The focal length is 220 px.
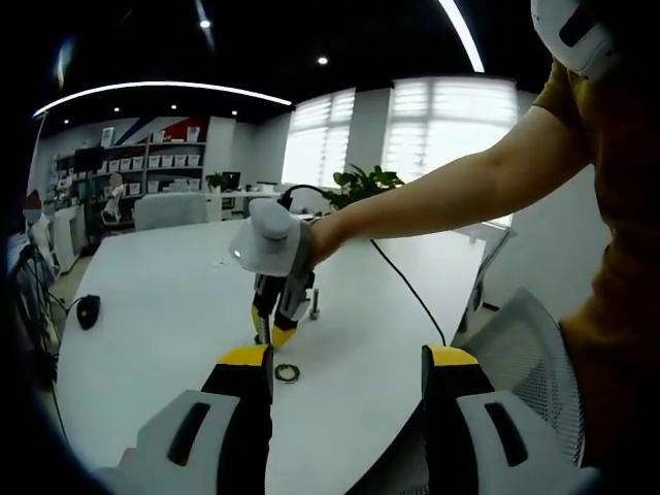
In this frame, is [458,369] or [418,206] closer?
[458,369]

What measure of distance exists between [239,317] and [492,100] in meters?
2.897

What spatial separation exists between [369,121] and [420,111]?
0.764m

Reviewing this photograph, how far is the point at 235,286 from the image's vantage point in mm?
464

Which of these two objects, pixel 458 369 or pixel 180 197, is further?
pixel 180 197

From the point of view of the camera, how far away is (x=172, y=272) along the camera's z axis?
455 mm

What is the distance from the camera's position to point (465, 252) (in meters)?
1.156

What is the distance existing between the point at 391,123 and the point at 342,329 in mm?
2907

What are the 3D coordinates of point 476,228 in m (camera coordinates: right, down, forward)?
(1.469, -0.264, 2.009)

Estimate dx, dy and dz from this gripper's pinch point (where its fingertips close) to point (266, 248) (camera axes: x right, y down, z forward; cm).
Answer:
(-7.4, -6.3, 8.6)

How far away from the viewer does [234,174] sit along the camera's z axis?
128.18 inches

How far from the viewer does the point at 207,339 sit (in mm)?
283

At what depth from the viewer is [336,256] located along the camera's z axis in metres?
0.777

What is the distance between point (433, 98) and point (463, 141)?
0.712m

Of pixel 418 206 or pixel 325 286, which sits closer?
pixel 418 206

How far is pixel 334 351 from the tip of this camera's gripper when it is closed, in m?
0.227

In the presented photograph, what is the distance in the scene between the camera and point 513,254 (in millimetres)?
1702

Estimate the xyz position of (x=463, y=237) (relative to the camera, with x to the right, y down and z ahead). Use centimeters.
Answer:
(106.9, -13.3, 167.9)

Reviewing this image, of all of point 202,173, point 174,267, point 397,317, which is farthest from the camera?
point 202,173

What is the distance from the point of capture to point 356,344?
0.341m

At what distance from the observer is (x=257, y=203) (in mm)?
199

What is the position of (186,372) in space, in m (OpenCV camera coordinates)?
(-0.209, 0.163, 0.208)

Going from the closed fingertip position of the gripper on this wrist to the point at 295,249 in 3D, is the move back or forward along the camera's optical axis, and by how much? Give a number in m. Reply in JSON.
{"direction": "forward", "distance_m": 0.110}

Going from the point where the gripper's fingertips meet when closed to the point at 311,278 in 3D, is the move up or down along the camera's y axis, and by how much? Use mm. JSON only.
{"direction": "up", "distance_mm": 26}

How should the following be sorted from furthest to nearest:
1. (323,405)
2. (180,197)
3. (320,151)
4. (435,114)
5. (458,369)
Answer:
(320,151) > (435,114) > (180,197) > (323,405) > (458,369)

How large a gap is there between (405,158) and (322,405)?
9.061ft

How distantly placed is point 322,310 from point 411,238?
3.238 feet
